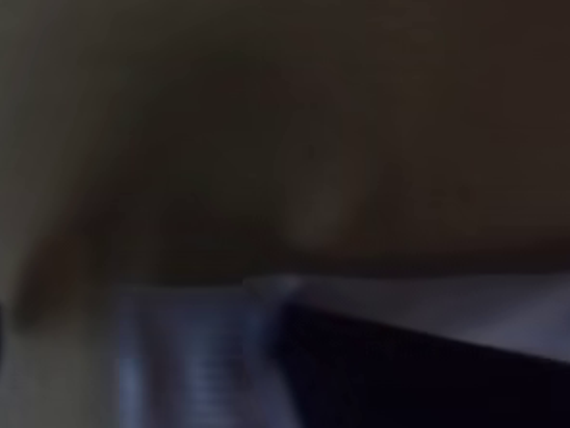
How far away from the viewer does the surface at column 482, row 76 sit? Tell me briefly.
Answer: Estimated at 5.6 inches.
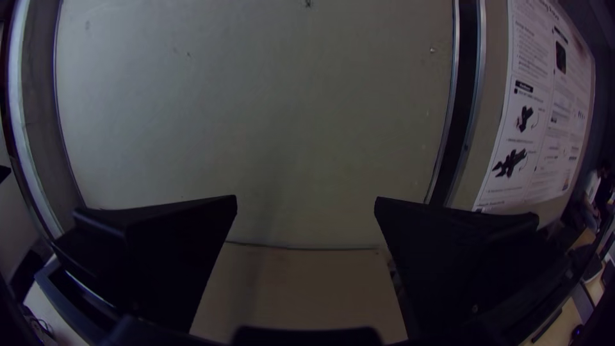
How far away from the viewer does the surface at column 474, row 200 sit? Tell me briefly.
Answer: Estimated at 22.5 inches.
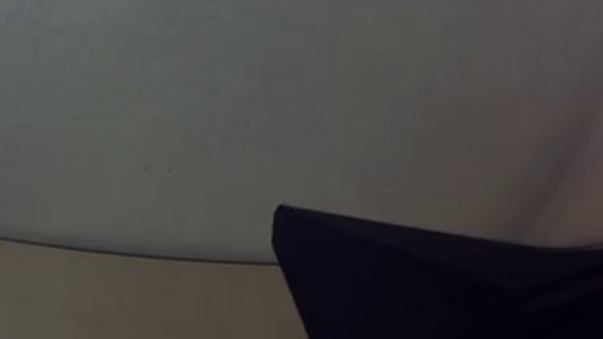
How far away from the viewer does the surface at column 118, row 253 sit? Tell me briefly.
Answer: Estimated at 26.4 inches.
